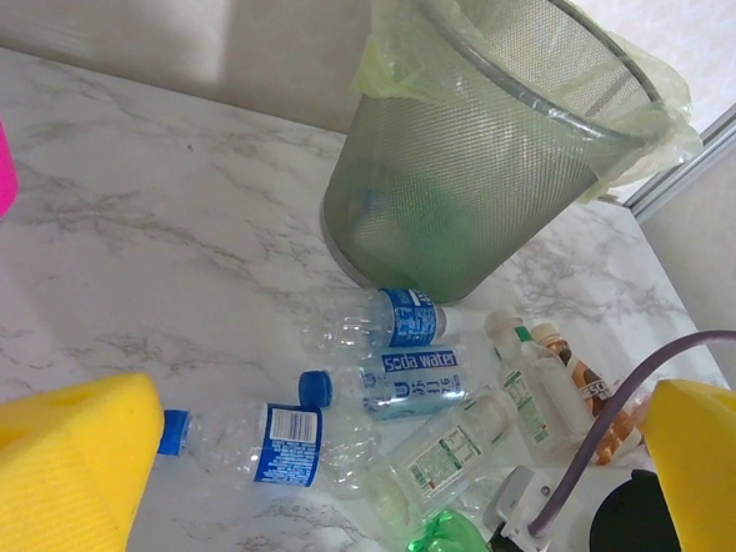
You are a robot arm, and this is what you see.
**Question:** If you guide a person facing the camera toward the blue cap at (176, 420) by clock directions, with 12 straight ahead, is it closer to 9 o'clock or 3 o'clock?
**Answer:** 3 o'clock

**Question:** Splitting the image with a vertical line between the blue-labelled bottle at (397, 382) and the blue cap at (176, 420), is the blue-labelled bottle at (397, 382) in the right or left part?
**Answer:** right

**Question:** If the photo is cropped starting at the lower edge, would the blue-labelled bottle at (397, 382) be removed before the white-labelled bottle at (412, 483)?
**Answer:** no

